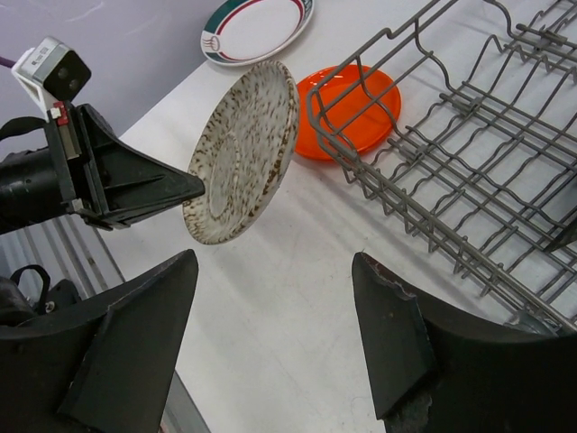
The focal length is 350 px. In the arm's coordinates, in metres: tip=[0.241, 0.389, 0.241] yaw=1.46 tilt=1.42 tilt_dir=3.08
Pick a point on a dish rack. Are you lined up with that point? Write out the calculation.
Dish rack: pixel (488, 158)
Spot straight below the gripper: (358, 351)
Gap right in the picture ≈ 0.155 m
Gap up in the picture ≈ 0.181 m
Picture right, in the arm's axes = (cos(yaw), sin(yaw)) = (cos(1.46), sin(1.46)) = (0.111, 0.994)
Picture up, in the arm's axes = (-sin(yaw), cos(yaw)) = (-0.994, 0.111)
Move = gap right × picture right + gap up × picture up = 0.155 × (0.111, 0.994) + 0.181 × (-0.994, 0.111) = (-0.163, 0.174) m
Target = tip + move = (0.241, 0.389) + (-0.163, 0.174) = (0.078, 0.563) m
Length of the move = √((-0.163)² + 0.174²) = 0.238 m
Lined up (within 0.02 m)? 0.238 ≥ 0.02, so no
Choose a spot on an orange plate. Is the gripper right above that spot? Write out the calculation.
Orange plate: pixel (371, 126)
Spot straight below the gripper: (358, 351)
Gap right in the picture ≈ 0.043 m
Gap up in the picture ≈ 0.246 m
Picture right, in the arm's axes = (cos(yaw), sin(yaw)) = (cos(1.46), sin(1.46)) = (0.111, 0.994)
Picture up, in the arm's axes = (-sin(yaw), cos(yaw)) = (-0.994, 0.111)
Move = gap right × picture right + gap up × picture up = 0.043 × (0.111, 0.994) + 0.246 × (-0.994, 0.111) = (-0.240, 0.070) m
Target = tip + move = (0.241, 0.389) + (-0.240, 0.070) = (0.001, 0.459) m
Length of the move = √((-0.240)² + 0.070²) = 0.250 m
Lined up (within 0.02 m)? 0.250 ≥ 0.02, so no
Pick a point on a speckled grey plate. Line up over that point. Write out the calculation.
Speckled grey plate: pixel (245, 148)
Spot straight below the gripper: (358, 351)
Gap right in the picture ≈ -0.034 m
Gap up in the picture ≈ 0.096 m
Picture right, in the arm's axes = (cos(yaw), sin(yaw)) = (cos(1.46), sin(1.46)) = (0.111, 0.994)
Picture up, in the arm's axes = (-sin(yaw), cos(yaw)) = (-0.994, 0.111)
Move = gap right × picture right + gap up × picture up = -0.034 × (0.111, 0.994) + 0.096 × (-0.994, 0.111) = (-0.099, -0.023) m
Target = tip + move = (0.241, 0.389) + (-0.099, -0.023) = (0.142, 0.366) m
Length of the move = √((-0.099)² + (-0.023)²) = 0.102 m
Lined up to begin with (within 0.02 m)? 0.102 ≥ 0.02, so no
